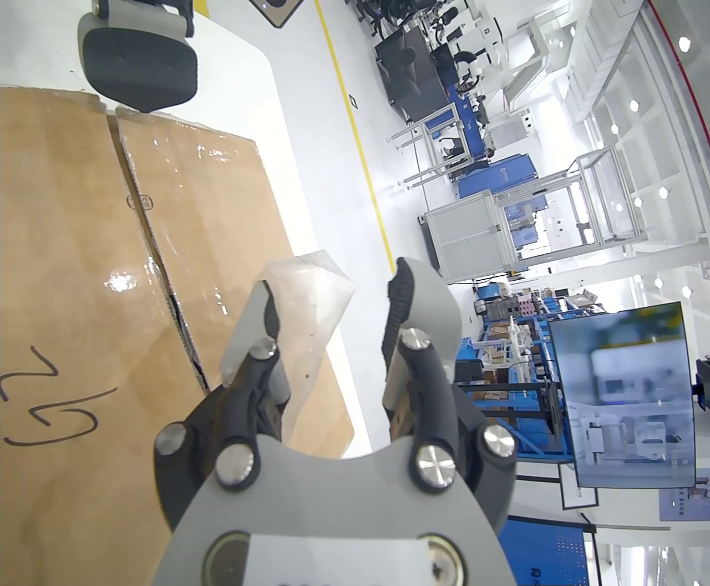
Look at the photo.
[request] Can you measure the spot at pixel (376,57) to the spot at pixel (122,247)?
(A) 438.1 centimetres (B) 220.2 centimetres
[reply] (A) 438.1 centimetres
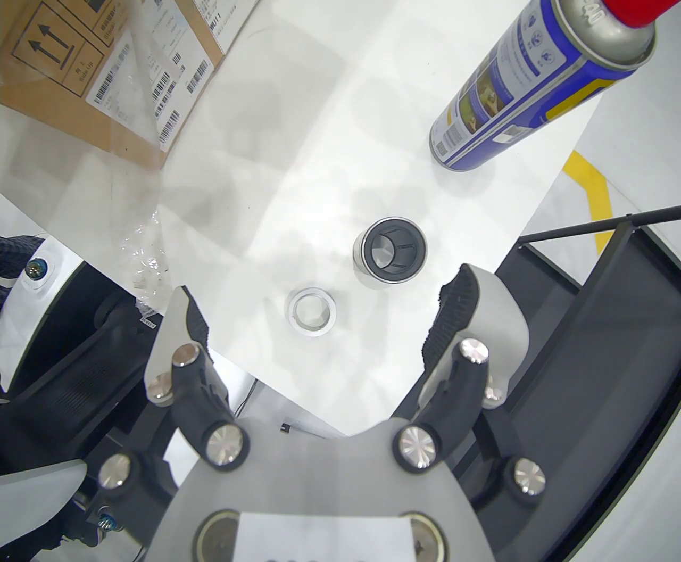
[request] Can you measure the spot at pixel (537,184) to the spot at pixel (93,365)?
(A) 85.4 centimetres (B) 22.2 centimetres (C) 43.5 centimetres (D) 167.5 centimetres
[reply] (A) 85.4 centimetres
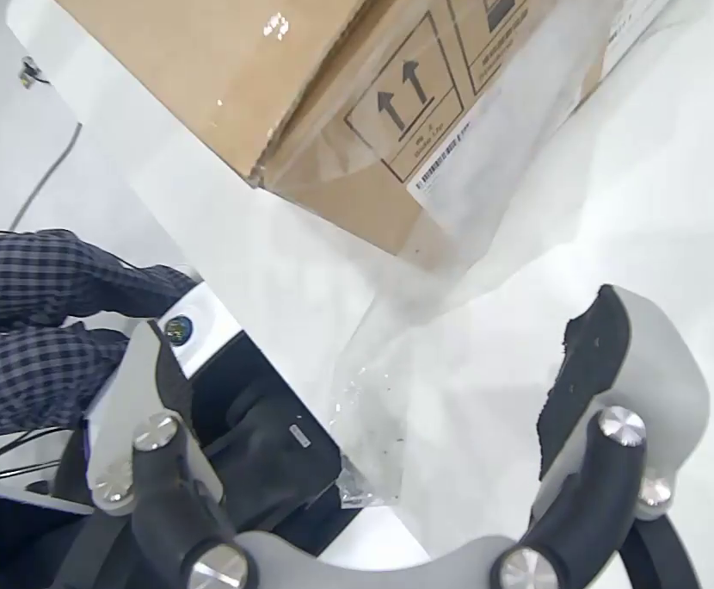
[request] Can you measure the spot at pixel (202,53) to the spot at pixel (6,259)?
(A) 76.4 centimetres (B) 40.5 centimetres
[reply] (A) 76.4 centimetres
